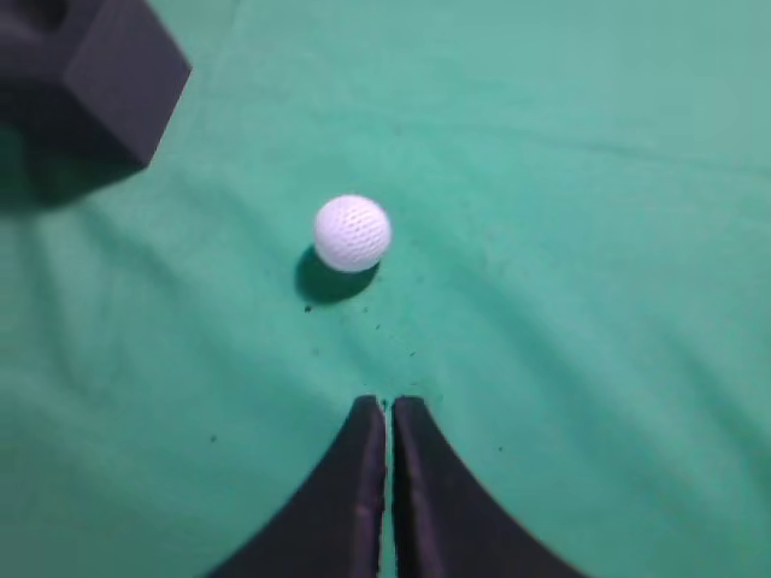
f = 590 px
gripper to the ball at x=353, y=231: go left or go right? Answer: Left, no doubt.
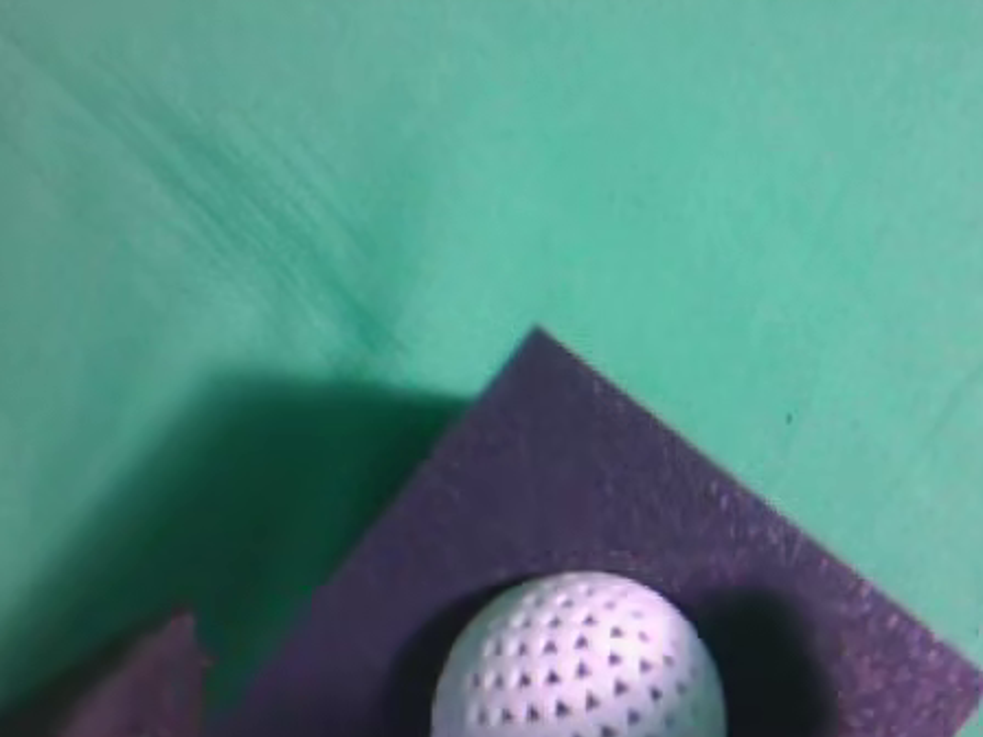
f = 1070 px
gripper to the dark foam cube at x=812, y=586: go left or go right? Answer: Right, no doubt.
